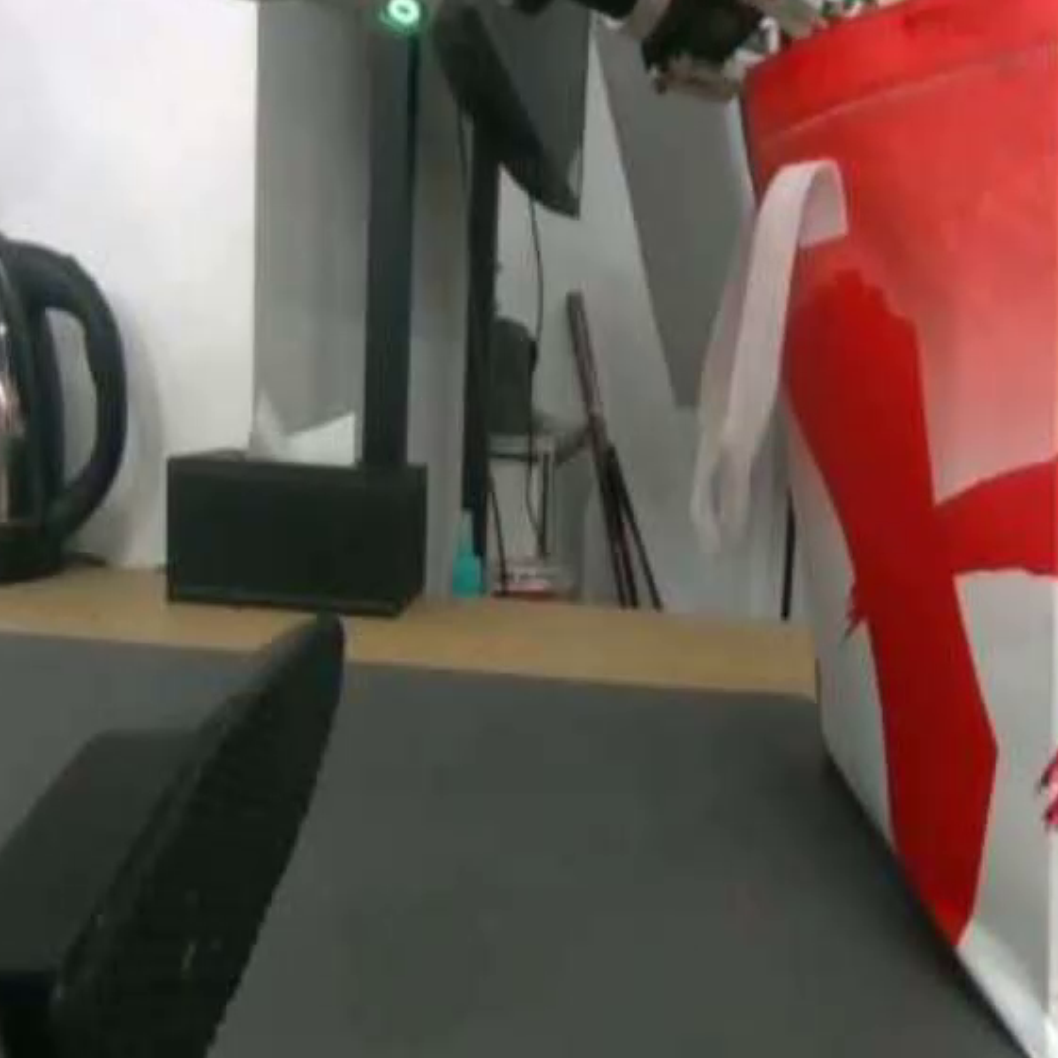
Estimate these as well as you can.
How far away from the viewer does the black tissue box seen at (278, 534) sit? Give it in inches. 31.1 in
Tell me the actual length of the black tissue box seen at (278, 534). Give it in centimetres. 21.4 cm
